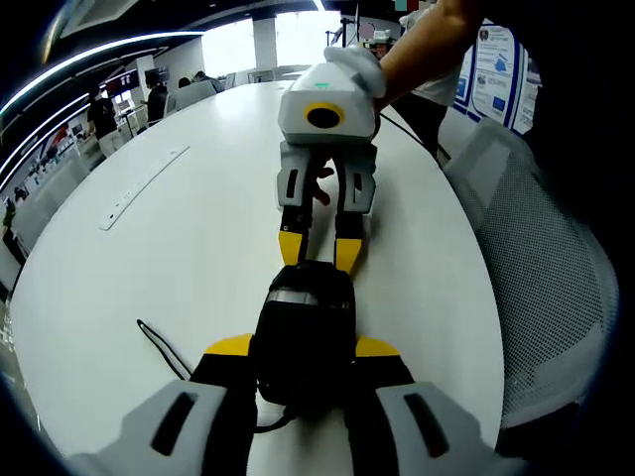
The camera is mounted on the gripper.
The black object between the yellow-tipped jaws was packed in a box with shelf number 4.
Range to the point at (218, 311), in metres? Answer: 0.165
What is the depth value of the point at (339, 105), in metres? Answer: 0.117
How far is the point at (303, 333) from me, looking through this camera, in metres? Answer: 0.077
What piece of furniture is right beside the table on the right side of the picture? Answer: A grey mesh chair
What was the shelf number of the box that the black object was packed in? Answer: The shelf number was 4.
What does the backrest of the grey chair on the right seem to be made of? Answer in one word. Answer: Mesh
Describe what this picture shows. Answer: Two grippers with yellow-tipped jaws, one held by a person, meet at a black object over a white table in an office-like room.
